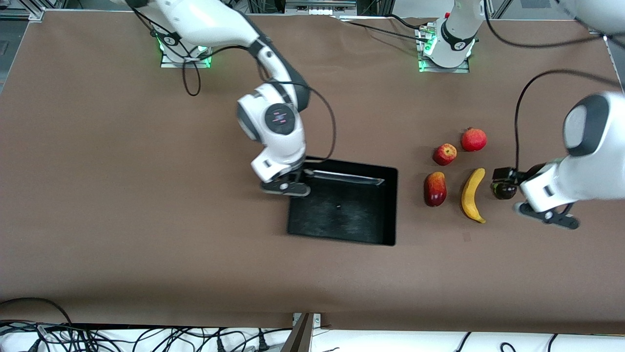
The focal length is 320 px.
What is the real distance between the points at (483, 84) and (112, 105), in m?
1.419
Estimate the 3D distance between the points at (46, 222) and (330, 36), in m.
1.218
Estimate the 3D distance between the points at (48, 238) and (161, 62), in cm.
74.5
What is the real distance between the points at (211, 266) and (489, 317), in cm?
87.1
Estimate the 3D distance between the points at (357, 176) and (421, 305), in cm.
44.6
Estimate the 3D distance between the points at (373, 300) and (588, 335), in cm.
64.8
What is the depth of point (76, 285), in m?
0.997
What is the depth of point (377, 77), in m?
1.241
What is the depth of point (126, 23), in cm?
132.1
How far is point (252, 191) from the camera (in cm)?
108.9
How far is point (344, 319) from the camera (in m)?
0.958
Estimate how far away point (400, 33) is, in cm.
129.7
